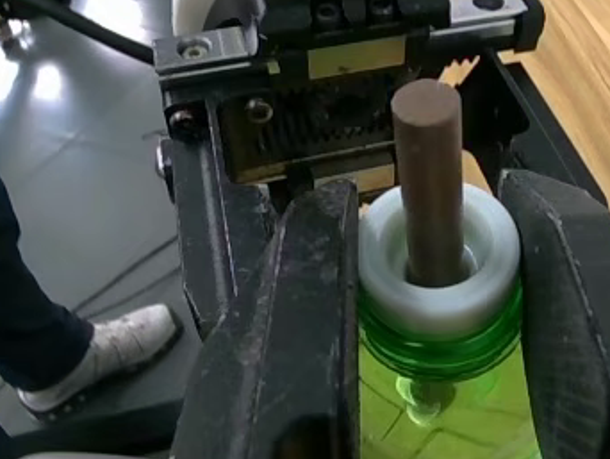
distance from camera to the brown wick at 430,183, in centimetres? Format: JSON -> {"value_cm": 7.7}
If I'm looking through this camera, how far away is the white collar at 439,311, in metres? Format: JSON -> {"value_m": 0.081}
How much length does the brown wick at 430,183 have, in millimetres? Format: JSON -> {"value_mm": 25}
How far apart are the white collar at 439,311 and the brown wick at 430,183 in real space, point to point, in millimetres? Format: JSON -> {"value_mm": 16}
